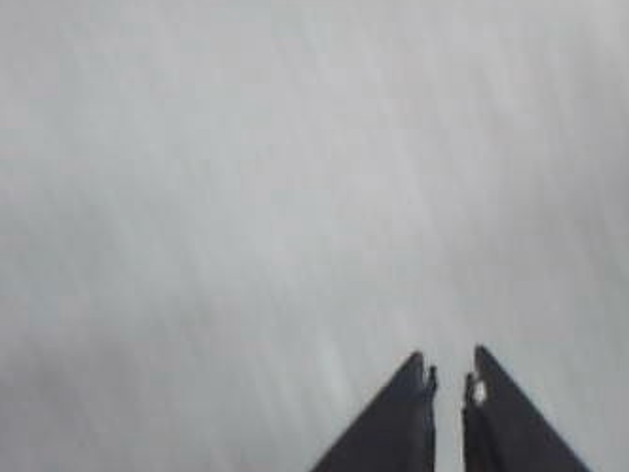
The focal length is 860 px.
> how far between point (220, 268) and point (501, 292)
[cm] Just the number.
10.7
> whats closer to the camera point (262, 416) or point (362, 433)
point (362, 433)
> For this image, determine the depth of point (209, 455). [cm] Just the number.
31.0
